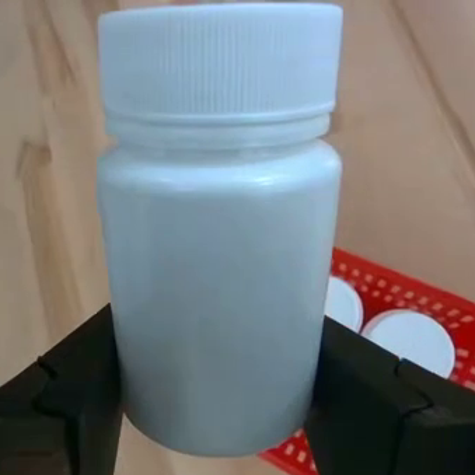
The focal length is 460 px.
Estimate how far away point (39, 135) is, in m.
0.390
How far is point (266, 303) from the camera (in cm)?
6.6
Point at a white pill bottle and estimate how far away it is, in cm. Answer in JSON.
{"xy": [216, 223], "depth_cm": 6.1}
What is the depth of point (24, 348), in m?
0.359
